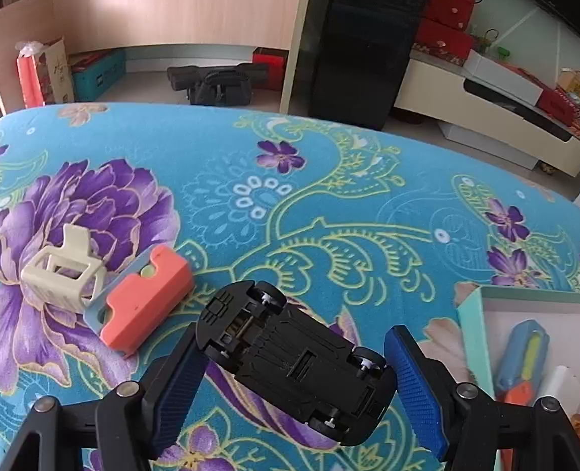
[request] Let me know the depth of the orange-and-blue flat utility knife at [145, 298].
a) 0.319 metres b) 0.155 metres
[reply] b) 0.155 metres
[request] Let me know the depth of the spot at pixel [342, 367].
a) 0.098 metres b) 0.141 metres
[reply] a) 0.098 metres
[request] Let me know the depth of the spot at pixel [129, 248].
a) 0.625 metres b) 0.351 metres c) 0.197 metres
[reply] c) 0.197 metres
[request] Let me know the depth of the spot at pixel [168, 153].
a) 0.515 metres b) 0.260 metres
[reply] b) 0.260 metres
[request] Let me know the depth of the spot at pixel [236, 76].
a) 0.485 metres b) 0.905 metres
[reply] b) 0.905 metres
[request] Let me know the depth of the spot at pixel [206, 311].
a) 0.106 metres b) 0.065 metres
[reply] a) 0.106 metres
